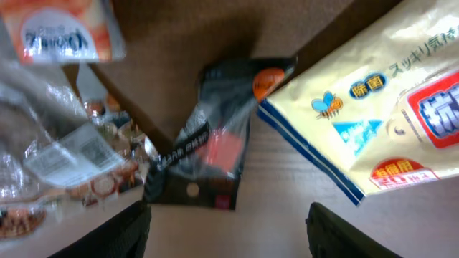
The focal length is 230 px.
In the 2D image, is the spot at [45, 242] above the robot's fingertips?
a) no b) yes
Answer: a
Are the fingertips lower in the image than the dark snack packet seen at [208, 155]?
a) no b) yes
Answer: b
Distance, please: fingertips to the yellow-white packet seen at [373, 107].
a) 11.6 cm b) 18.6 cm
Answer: a
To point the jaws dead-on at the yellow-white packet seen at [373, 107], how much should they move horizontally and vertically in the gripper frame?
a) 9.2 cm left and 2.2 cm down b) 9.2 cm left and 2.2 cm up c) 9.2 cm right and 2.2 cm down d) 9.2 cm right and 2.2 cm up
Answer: d
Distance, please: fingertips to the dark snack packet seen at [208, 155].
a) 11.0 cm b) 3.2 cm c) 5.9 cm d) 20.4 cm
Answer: c
